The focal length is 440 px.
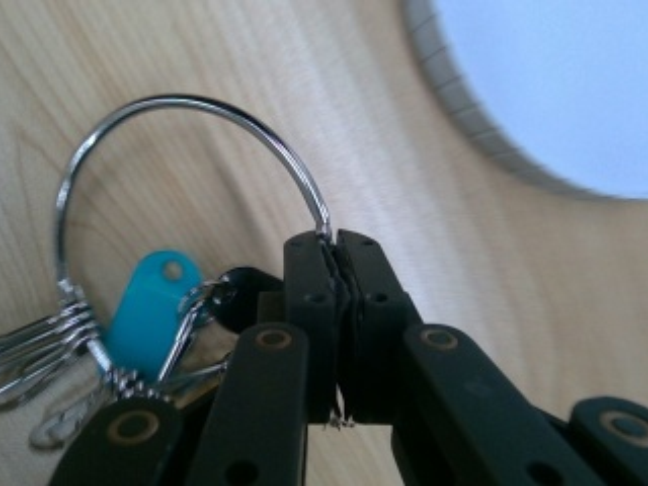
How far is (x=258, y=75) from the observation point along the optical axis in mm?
139

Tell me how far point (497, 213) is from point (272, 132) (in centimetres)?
8.6

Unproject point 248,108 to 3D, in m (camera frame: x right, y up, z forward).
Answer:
(-0.024, 0.043, 0.139)

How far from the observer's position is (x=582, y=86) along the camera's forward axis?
0.502ft

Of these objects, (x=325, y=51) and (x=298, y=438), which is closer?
(x=298, y=438)

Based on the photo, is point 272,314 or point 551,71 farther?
point 551,71

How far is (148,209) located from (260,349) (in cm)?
8.4

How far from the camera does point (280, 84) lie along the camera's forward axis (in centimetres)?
14.1

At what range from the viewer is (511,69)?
14.5 centimetres

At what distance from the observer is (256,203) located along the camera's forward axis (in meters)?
0.142

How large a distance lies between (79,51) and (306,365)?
0.118 meters

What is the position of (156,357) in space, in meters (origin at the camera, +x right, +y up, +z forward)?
(-0.051, -0.035, 0.131)

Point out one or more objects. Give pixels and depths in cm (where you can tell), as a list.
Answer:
- teal tag [146,308]: 13.1 cm
- large metal key ring [167,112]

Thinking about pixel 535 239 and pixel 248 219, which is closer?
pixel 248 219

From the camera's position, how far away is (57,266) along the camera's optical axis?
0.128 m

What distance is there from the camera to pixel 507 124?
14.6cm

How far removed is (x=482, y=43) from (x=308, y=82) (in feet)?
0.183

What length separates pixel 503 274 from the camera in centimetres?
16.8
